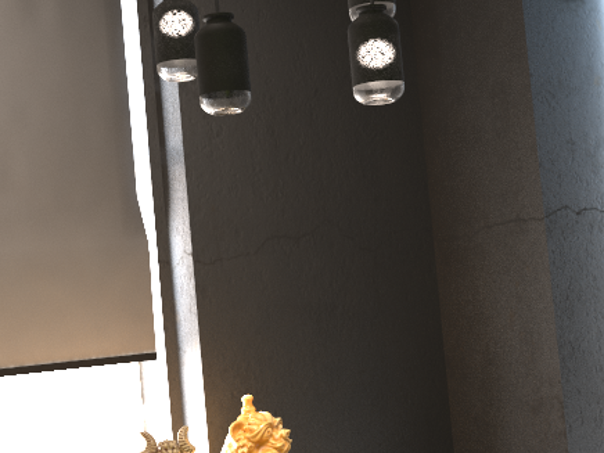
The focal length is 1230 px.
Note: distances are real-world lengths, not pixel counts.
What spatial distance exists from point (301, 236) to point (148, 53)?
3.08ft

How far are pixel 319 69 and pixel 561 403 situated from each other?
1592 millimetres

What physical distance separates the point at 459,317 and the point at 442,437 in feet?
1.64

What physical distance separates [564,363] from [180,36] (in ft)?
6.93

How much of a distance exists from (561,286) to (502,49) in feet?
3.02

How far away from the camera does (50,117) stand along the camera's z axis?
457 centimetres

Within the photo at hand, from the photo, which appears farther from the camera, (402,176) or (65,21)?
(402,176)

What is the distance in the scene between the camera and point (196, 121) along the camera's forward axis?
4.64 metres

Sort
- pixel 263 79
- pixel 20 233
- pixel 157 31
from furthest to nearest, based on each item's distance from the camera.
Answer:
pixel 263 79 > pixel 20 233 > pixel 157 31

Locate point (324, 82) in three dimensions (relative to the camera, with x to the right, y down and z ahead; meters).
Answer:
(0.09, -0.58, 4.94)

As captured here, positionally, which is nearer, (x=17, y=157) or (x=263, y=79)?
(x=17, y=157)

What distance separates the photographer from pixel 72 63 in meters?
4.64

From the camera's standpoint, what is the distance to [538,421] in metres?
4.65

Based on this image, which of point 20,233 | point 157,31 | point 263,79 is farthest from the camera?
point 263,79

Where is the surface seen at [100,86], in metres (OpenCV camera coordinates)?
(-0.78, -0.54, 4.69)

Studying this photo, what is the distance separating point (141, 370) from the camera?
16.2 feet

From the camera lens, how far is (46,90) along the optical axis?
458 centimetres

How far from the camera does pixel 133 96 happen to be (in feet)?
16.0

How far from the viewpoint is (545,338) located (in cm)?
459

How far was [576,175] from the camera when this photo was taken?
465cm

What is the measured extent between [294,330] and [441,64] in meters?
1.24

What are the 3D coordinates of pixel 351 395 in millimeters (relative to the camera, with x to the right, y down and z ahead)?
(192, 668, 4877)

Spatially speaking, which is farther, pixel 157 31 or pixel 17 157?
pixel 17 157
